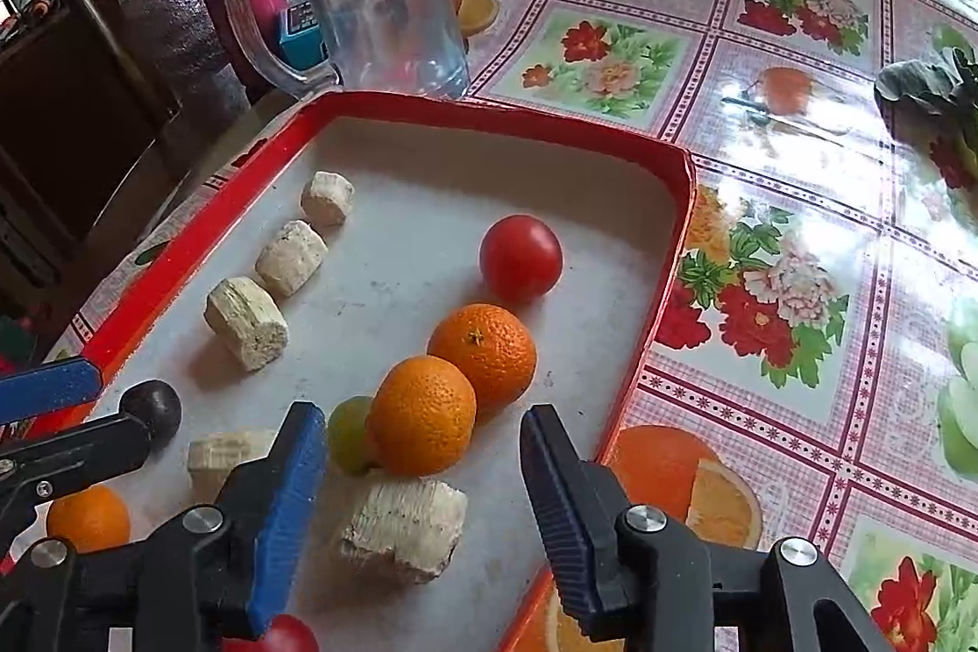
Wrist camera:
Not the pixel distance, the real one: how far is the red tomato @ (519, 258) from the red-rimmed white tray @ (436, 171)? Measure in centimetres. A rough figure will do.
9 centimeters
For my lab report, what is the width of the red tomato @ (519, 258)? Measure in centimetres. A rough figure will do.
3 centimeters
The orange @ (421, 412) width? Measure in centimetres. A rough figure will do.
3 centimeters
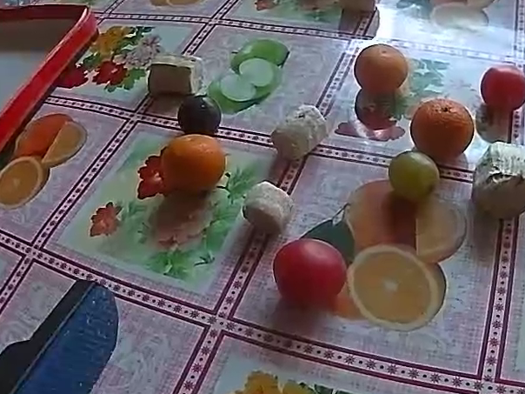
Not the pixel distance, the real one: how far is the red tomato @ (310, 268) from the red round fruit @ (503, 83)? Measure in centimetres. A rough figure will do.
18 centimeters
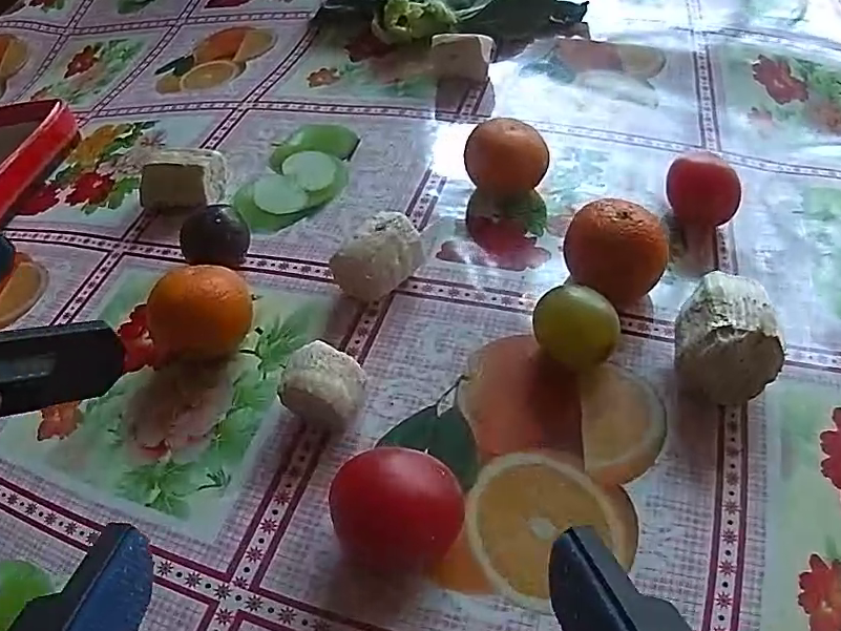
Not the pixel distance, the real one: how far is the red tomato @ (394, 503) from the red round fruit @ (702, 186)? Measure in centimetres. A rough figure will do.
17 centimeters
